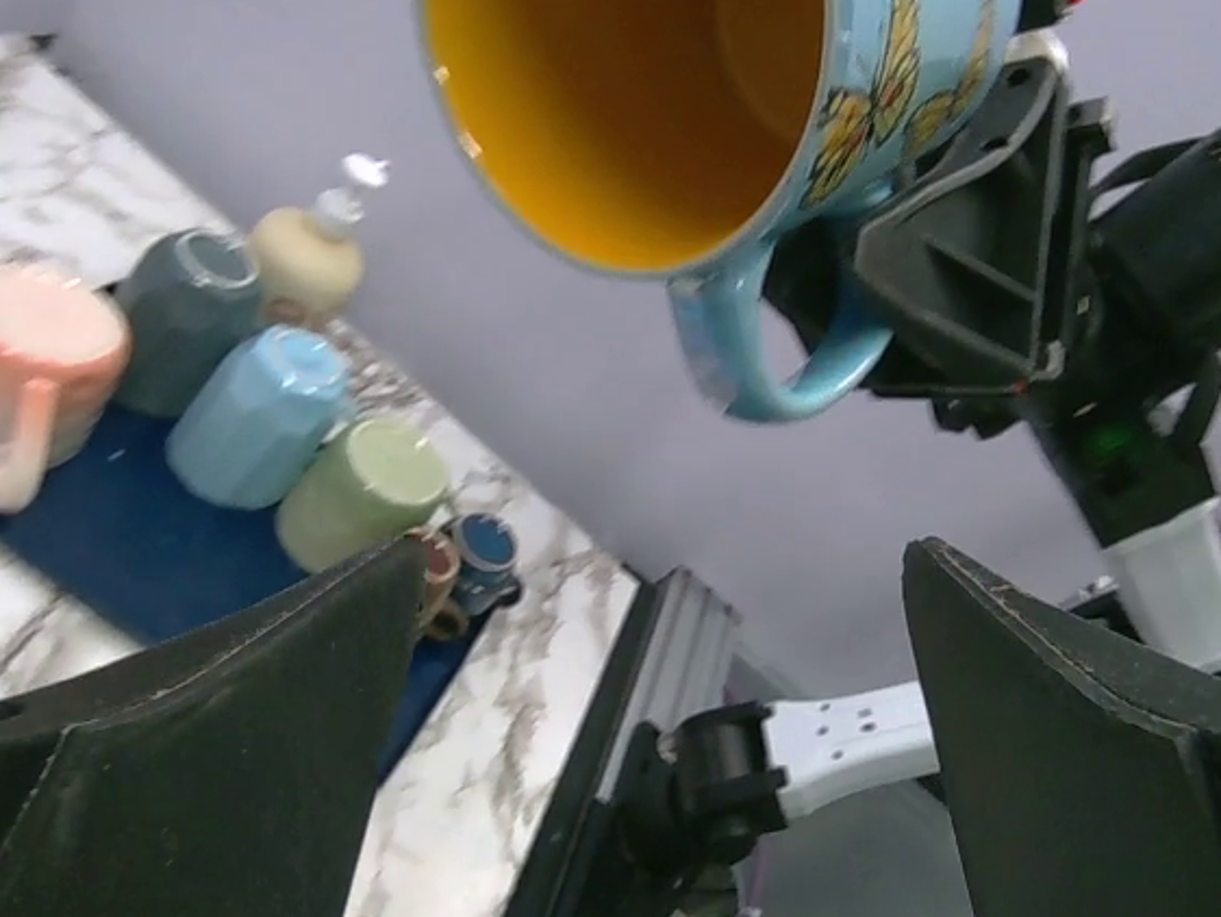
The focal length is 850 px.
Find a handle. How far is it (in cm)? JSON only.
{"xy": [22, 463], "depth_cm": 43.8}
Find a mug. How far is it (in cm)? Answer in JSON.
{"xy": [674, 90], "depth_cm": 19.5}
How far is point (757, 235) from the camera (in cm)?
14.4
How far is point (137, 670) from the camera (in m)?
0.088
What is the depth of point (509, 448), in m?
0.847
